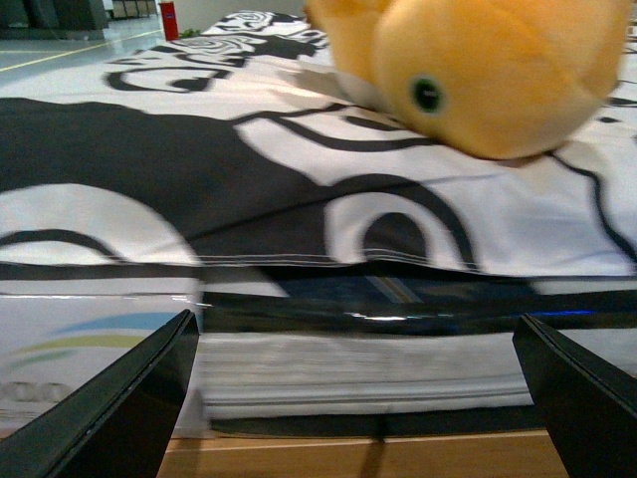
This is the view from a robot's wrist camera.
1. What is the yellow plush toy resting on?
A black and white printed cloth
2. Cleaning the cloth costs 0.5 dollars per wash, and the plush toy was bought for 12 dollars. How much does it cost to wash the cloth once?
Washing the cloth once costs 0.5 dollars.
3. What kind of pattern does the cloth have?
It has bold black and white cartoon-like shapes with curved outlines.
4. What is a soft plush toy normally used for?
Playing with or cuddling
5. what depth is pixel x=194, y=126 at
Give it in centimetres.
19 cm
